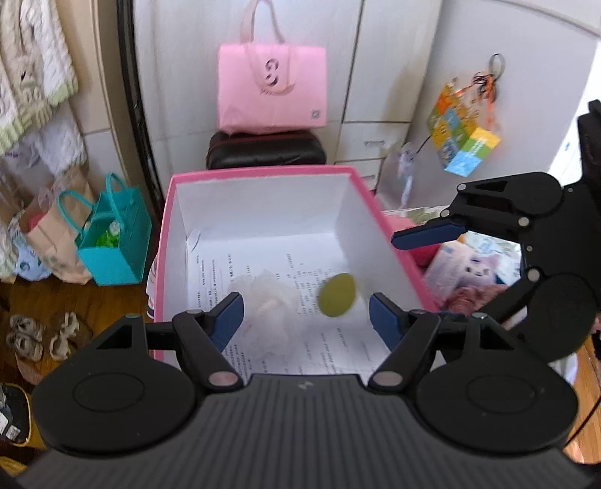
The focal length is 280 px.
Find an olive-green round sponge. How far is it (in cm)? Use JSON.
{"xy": [337, 294], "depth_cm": 29.0}
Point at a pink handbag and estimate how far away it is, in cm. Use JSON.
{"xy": [272, 87], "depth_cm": 71.0}
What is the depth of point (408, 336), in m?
0.081
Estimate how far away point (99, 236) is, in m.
0.751
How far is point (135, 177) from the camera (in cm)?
100.3
